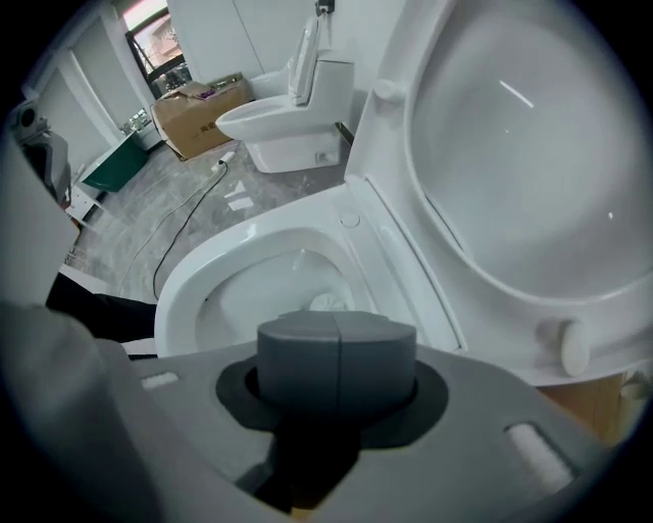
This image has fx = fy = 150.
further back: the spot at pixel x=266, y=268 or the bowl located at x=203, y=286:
the spot at pixel x=266, y=268
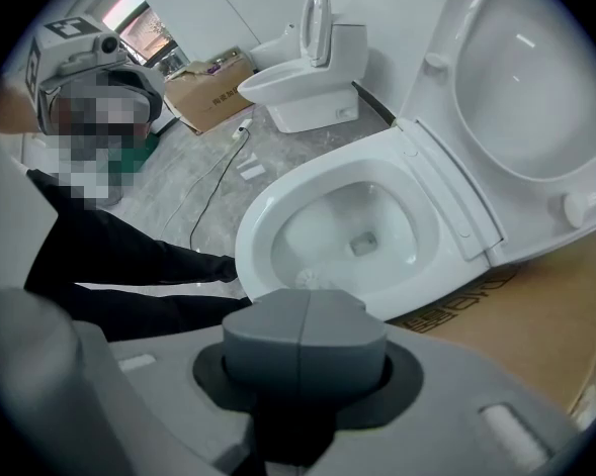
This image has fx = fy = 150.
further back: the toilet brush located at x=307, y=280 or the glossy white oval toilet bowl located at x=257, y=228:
the toilet brush
